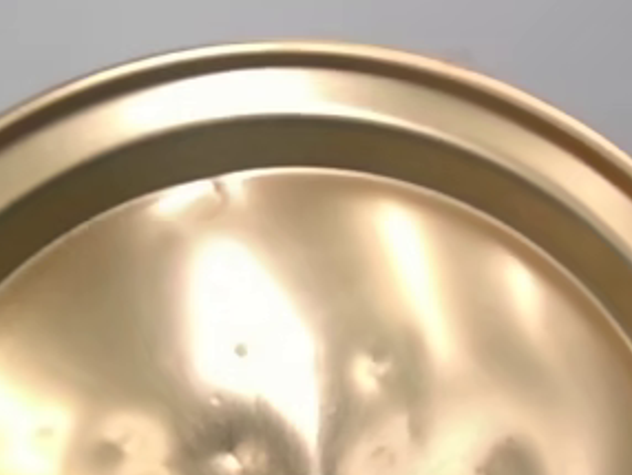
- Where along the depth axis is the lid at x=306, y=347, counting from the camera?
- The depth of the lid at x=306, y=347 is 14 centimeters.
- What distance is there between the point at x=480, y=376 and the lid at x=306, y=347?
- The direct distance between the point at x=480, y=376 and the lid at x=306, y=347 works out to 3 centimeters.
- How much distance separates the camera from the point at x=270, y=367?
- In camera coordinates, the point at x=270, y=367 has a depth of 14 centimeters.
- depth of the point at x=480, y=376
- The point at x=480, y=376 lies at roughly 14 centimeters from the camera.
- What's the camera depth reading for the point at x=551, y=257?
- From the lens, the point at x=551, y=257 is about 14 centimeters away.
